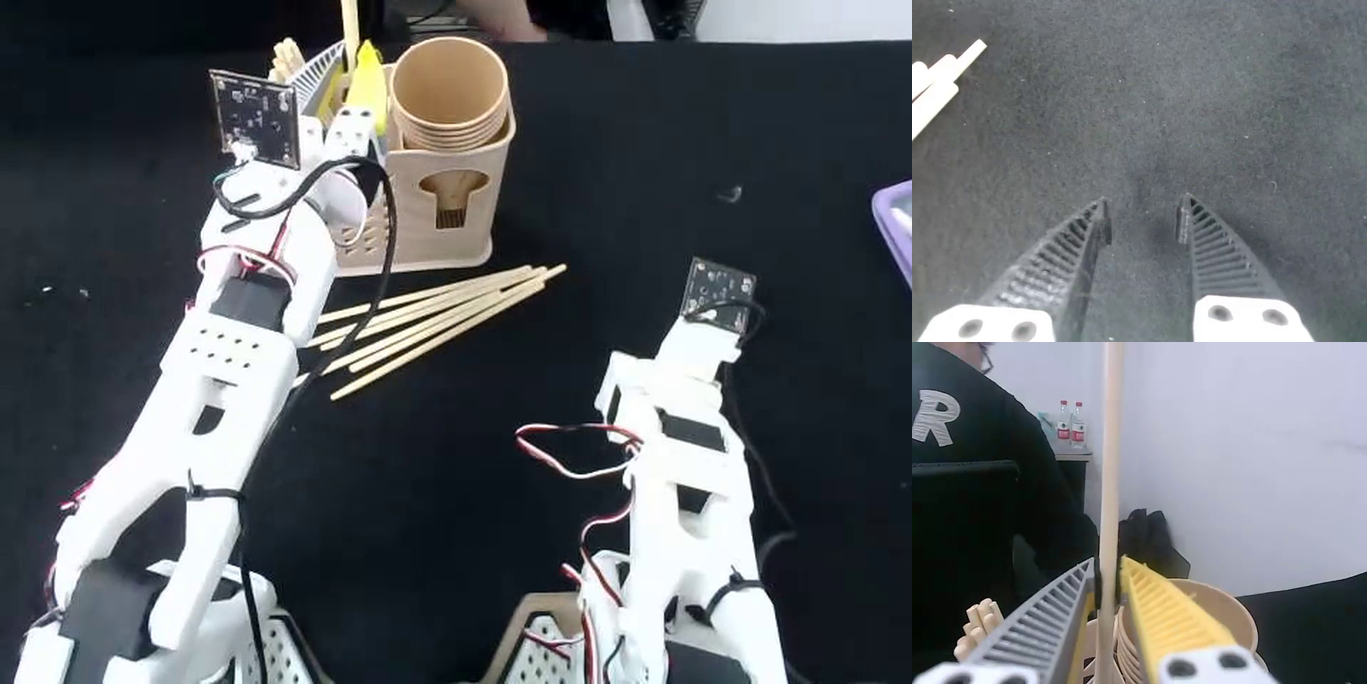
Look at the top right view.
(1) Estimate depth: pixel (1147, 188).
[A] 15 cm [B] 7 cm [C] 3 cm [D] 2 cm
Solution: [A] 15 cm
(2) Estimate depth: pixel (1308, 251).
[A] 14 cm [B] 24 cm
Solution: [A] 14 cm
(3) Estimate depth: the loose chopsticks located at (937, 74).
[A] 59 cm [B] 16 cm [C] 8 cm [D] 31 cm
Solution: [B] 16 cm
